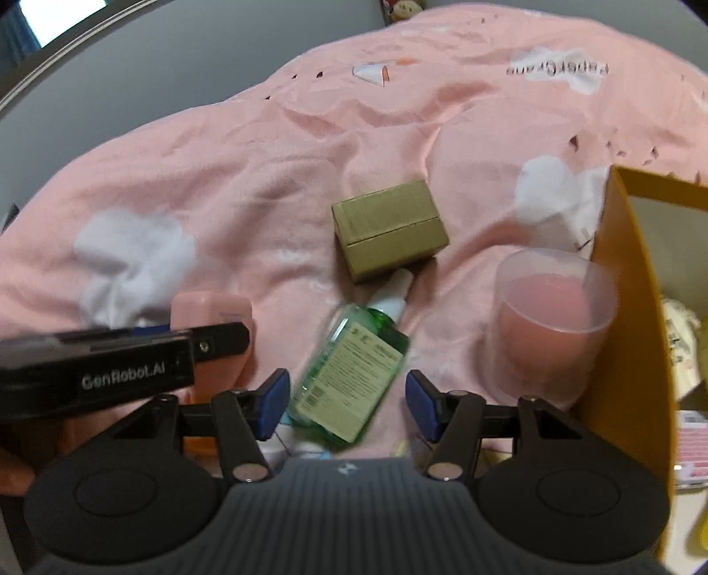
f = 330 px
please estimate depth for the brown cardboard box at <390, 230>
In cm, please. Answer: The camera is 18.2 centimetres from the brown cardboard box at <390, 230>.
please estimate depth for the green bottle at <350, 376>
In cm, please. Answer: The camera is 17.8 centimetres from the green bottle at <350, 376>.
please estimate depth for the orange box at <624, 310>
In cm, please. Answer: The camera is 9.9 centimetres from the orange box at <624, 310>.
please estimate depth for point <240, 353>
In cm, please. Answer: The camera is 16.9 centimetres from point <240, 353>.
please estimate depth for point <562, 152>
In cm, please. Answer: The camera is 19.2 centimetres from point <562, 152>.
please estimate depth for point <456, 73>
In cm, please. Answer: The camera is 31.5 centimetres from point <456, 73>.
